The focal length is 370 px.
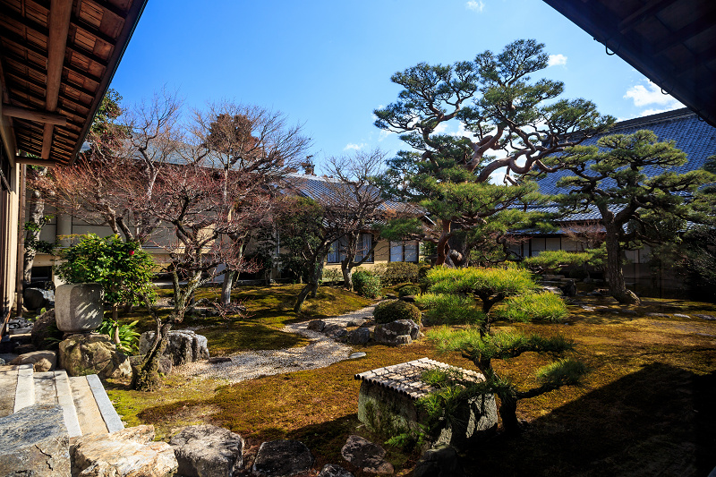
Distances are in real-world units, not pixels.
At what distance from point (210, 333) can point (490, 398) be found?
6803 millimetres

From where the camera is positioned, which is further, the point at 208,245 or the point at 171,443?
the point at 208,245

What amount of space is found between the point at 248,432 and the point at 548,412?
3.71 metres

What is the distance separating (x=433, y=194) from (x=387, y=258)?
878 centimetres

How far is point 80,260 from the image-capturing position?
225 inches

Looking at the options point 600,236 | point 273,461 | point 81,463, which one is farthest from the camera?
point 600,236

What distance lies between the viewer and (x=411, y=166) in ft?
39.0

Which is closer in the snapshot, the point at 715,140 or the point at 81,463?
the point at 81,463

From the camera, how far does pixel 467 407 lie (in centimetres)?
384

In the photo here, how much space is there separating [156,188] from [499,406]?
8880mm

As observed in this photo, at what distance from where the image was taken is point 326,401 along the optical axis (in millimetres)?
5160

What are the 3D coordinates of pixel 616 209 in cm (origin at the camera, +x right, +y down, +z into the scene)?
(1176, -130, 1698)

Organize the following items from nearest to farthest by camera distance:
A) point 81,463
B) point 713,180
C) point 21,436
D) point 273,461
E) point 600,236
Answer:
point 21,436 → point 81,463 → point 273,461 → point 713,180 → point 600,236

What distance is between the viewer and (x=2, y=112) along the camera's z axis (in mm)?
4594

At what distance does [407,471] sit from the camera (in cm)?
357

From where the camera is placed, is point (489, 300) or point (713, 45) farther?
point (489, 300)

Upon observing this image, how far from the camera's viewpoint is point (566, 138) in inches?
498

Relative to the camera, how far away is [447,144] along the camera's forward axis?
1250cm

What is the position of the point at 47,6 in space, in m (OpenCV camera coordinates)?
(-2.40, -1.79, 2.89)

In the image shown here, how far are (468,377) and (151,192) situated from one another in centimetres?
780

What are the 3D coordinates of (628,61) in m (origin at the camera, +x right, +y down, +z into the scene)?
(1.78, -1.16, 2.45)

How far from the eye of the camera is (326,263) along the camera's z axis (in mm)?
16125

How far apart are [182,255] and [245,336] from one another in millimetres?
2350
